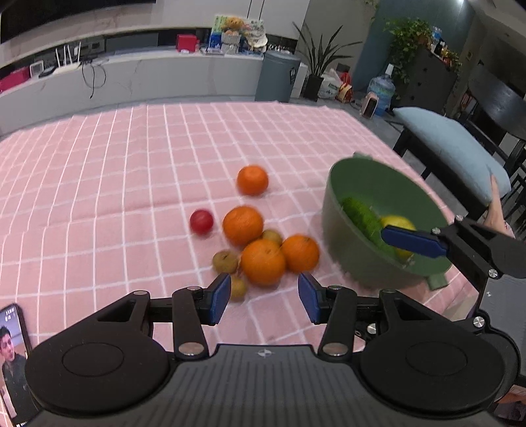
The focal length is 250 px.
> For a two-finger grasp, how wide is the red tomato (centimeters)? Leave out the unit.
3
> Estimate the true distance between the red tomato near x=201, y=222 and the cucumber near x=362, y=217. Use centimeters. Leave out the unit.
19
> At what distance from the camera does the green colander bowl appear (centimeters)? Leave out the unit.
34
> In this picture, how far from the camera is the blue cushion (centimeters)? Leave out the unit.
52
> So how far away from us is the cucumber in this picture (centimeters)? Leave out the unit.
28
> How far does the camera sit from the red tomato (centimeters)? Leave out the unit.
27
